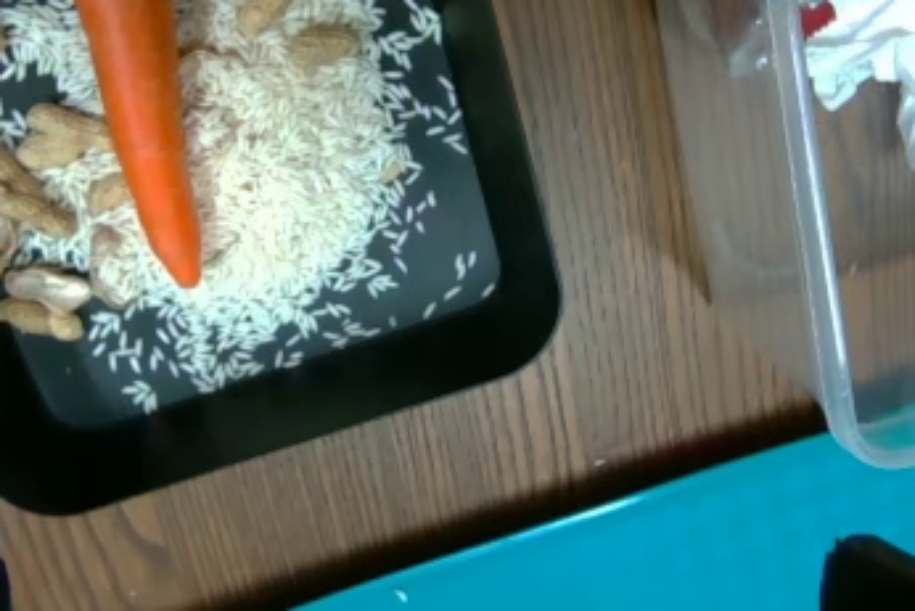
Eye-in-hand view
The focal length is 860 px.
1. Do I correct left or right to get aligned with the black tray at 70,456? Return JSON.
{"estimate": "left"}
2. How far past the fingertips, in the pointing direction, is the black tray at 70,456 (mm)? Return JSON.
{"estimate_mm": 161}
